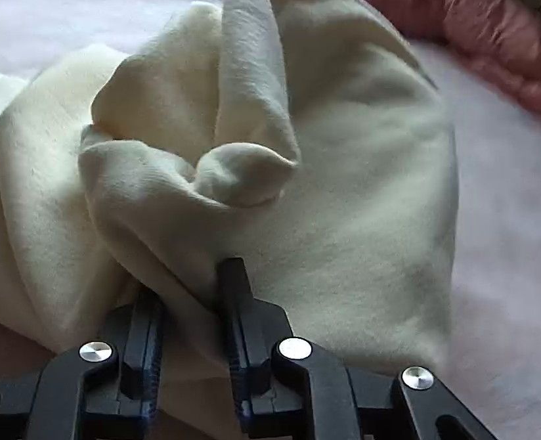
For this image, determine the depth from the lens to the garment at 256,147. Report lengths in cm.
That's 10 centimetres.
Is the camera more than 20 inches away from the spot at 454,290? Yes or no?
no
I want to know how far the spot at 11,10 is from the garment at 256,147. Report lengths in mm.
Roughly 610 millimetres in a straight line.
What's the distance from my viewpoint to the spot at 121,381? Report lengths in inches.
About 3 inches.
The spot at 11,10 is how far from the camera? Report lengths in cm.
It's roughly 46 centimetres from the lens.
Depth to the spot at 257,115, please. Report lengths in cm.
Roughly 11 centimetres.
